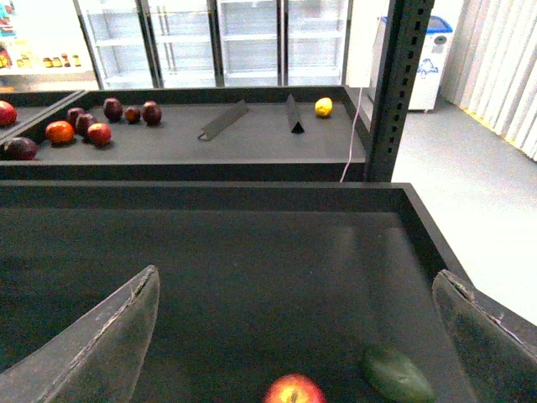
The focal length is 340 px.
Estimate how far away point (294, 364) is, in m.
0.483
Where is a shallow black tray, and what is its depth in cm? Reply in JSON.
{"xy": [284, 276], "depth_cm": 63.3}
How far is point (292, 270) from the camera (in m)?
0.646
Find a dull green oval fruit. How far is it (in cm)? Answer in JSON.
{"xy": [390, 371], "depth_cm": 42.5}
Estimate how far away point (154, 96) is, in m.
1.500
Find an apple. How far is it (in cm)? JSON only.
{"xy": [294, 388], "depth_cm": 40.4}
